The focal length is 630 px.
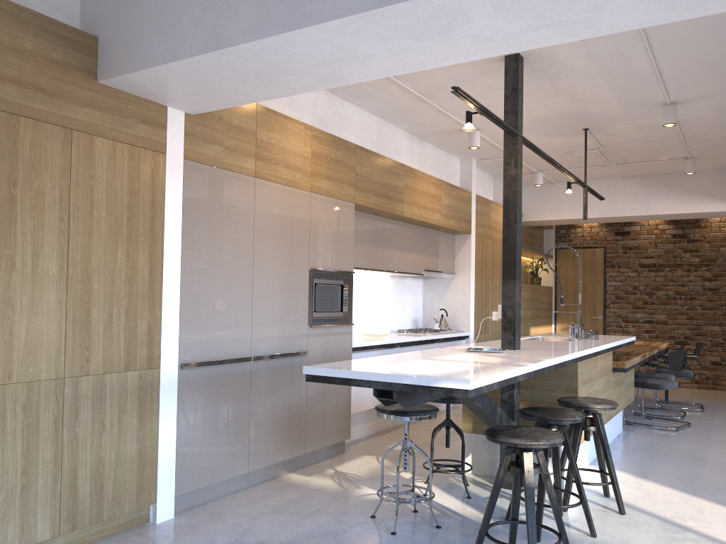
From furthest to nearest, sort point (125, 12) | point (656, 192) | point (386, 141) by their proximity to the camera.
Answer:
point (656, 192) → point (386, 141) → point (125, 12)

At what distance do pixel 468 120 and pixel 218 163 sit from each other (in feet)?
4.92

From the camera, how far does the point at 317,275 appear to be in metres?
4.64

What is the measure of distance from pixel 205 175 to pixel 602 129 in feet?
13.1

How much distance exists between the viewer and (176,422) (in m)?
3.48

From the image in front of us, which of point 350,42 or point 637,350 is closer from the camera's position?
point 350,42

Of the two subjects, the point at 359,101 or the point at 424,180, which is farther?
the point at 424,180

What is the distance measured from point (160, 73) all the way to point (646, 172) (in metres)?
6.66

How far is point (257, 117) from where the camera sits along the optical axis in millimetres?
4051

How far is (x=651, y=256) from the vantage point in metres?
9.57

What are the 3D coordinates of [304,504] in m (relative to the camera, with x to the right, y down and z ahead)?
(-0.35, 1.32, 3.72)

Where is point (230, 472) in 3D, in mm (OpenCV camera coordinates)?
(-811, 1167, 3835)

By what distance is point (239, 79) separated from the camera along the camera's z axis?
9.78ft

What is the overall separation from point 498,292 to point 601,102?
3.26 metres

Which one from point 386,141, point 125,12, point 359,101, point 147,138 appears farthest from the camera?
point 386,141

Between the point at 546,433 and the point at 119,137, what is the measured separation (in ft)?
8.23

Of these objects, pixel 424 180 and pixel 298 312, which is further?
pixel 424 180

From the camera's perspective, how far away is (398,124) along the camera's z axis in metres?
5.89

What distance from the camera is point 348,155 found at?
4.97m

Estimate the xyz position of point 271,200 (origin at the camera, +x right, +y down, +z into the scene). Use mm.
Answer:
(-605, -542, 4172)

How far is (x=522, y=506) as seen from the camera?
3.76m

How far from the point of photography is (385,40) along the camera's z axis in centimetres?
250

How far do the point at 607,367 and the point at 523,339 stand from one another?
2.50 feet
